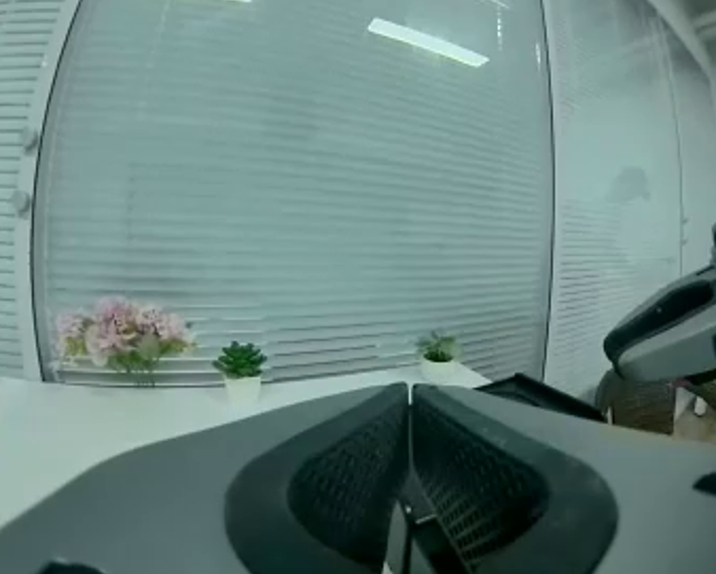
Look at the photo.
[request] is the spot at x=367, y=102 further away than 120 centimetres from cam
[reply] no
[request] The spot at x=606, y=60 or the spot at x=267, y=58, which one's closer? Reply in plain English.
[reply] the spot at x=267, y=58
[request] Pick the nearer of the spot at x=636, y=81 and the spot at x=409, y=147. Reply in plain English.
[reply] The spot at x=409, y=147.
